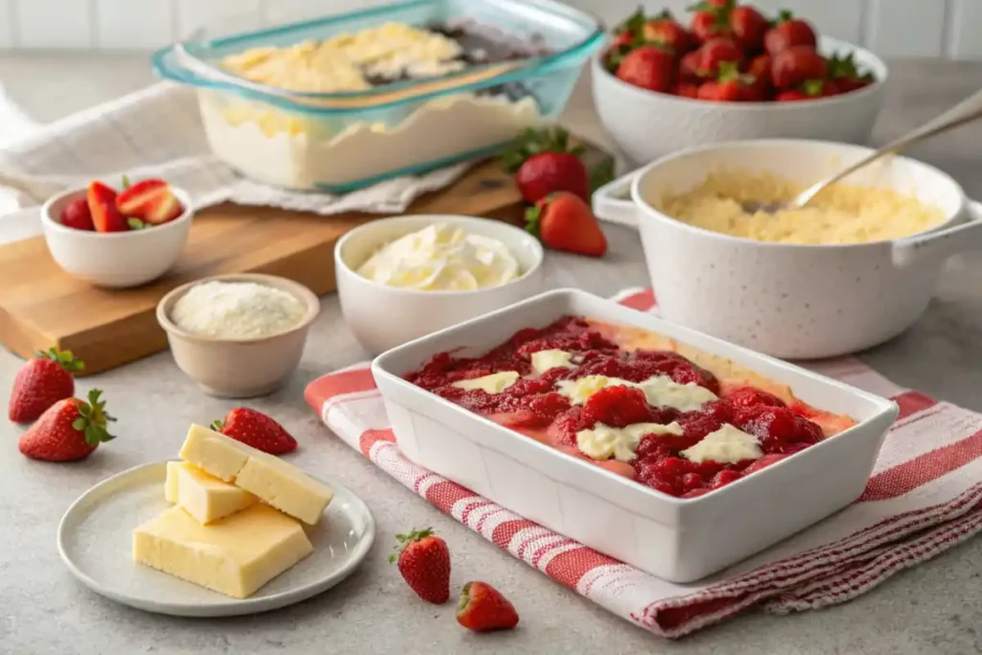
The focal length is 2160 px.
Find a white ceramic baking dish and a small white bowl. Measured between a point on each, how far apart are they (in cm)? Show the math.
White ceramic baking dish: at (612, 494), depth ≈ 99.0 cm
Small white bowl: at (733, 119), depth ≈ 139.1 cm
Gap in the image plane ≈ 23.4 cm
Depth gap = 139.1 - 99.0 = 40.1 cm
Distance = √(gap in the image plane² + depth gap²) = √(23.4² + 40.1²) = 46.4 cm
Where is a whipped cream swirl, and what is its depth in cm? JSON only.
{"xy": [442, 260], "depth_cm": 123.3}
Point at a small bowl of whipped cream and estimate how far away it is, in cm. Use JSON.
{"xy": [431, 275], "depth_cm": 122.6}
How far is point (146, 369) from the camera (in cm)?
123.7
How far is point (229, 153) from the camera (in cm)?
144.0
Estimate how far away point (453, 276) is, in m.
1.231
